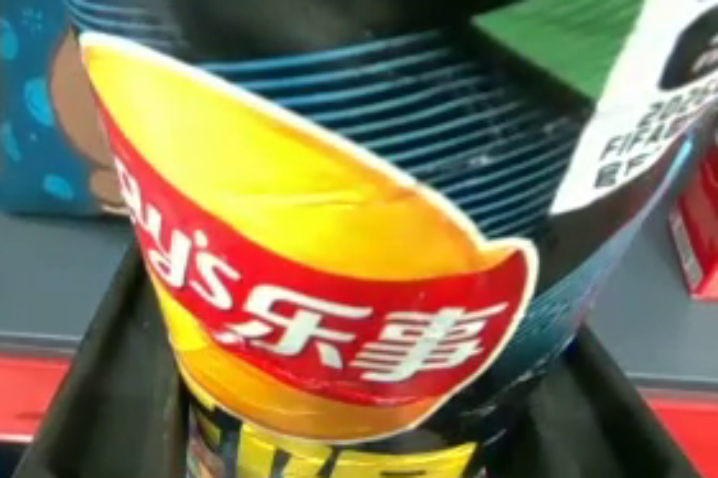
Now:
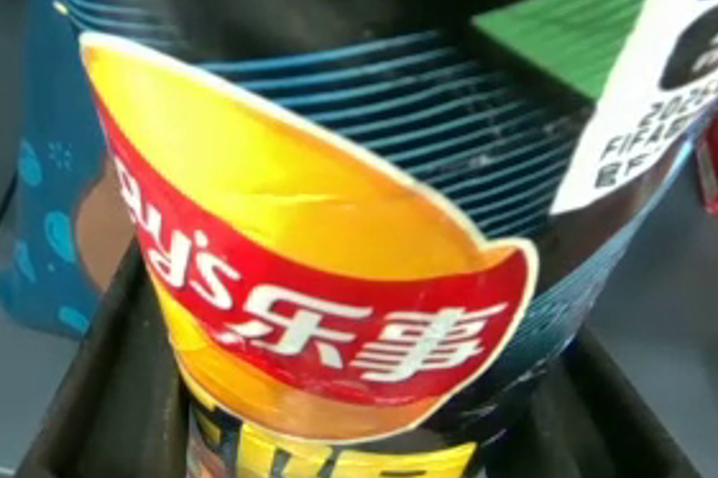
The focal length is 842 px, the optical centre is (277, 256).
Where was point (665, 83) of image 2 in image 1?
on the gripper
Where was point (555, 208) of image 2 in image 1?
on the gripper
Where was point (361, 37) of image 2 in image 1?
on the gripper
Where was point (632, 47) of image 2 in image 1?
on the gripper
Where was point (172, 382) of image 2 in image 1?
on the gripper
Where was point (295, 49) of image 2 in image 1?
on the gripper
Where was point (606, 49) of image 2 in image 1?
on the gripper
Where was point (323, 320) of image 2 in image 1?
on the gripper
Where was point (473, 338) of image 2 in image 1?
on the gripper
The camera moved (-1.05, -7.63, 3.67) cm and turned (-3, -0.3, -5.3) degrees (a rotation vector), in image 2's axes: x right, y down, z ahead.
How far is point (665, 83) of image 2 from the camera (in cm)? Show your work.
In image 1: it moves with the camera, so can't triangulate
Depth ≈ 5.3 cm
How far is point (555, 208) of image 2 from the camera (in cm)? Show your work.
In image 1: it moves with the camera, so can't triangulate
Depth ≈ 5.9 cm
